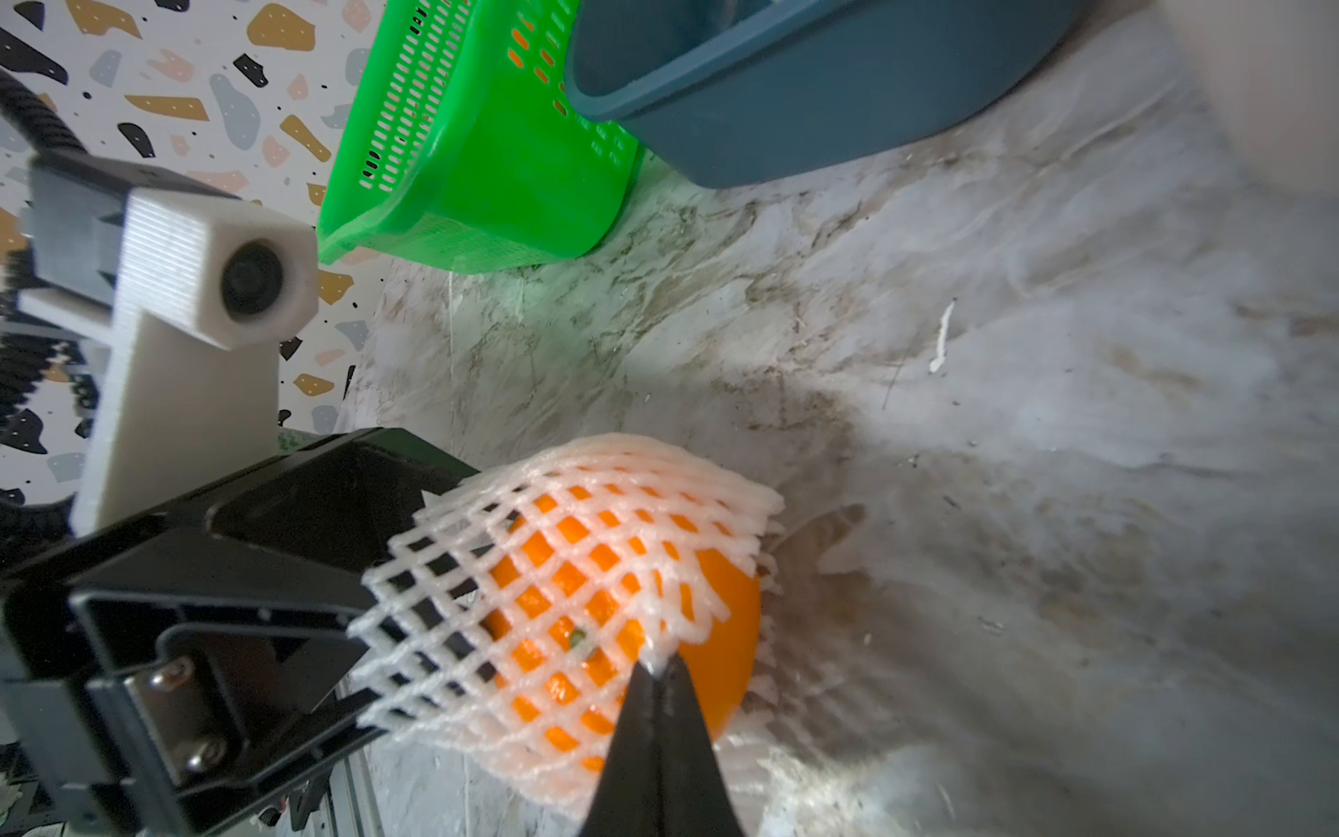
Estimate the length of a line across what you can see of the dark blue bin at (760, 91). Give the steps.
Physical span ≈ 13.2 cm
Edge pixels: (567, 93), (1003, 93)
Span in pixels = 1003 − 567 = 436 px
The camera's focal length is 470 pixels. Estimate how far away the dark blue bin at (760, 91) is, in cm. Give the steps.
Distance = focal length × physical span / span in pixels = 470 × 13.2 / 436 = 14.2 cm
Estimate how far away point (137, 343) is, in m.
0.107
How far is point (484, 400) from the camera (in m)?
0.306
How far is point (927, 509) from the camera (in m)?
0.119
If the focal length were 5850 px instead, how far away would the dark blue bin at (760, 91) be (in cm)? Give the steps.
Distance = focal length × physical span / span in pixels = 5850 × 13.2 / 436 = 177.1 cm
